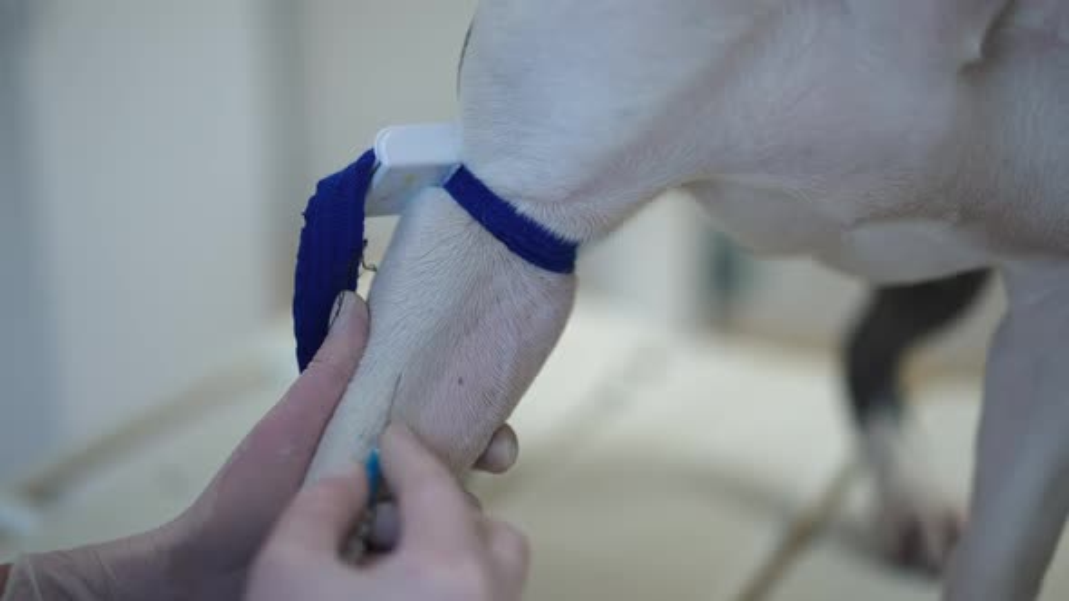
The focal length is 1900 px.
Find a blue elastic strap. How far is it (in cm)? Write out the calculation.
Location: (345, 241)
Endpoints: (298, 263), (577, 245)
Span in the image = sqrt((577 - 298)^2 + (263 - 245)^2) = 280 px
Physical span: about 8.3 cm
Depth = focal length * physical span / span in the image = 1900 * 8.3 / 280 = 56.3 cm
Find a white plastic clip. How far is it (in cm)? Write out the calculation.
Location: (412, 163)
Endpoints: (366, 207), (457, 124)
Span in the image = sqrt((457 - 366)^2 + (207 - 124)^2) = 123 px
Physical span: about 3.7 cm
Depth = focal length * physical span / span in the image = 1900 * 3.7 / 123 = 57.2 cm
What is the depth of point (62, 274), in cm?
84.3
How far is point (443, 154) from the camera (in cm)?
56.9
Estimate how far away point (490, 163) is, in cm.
55.6
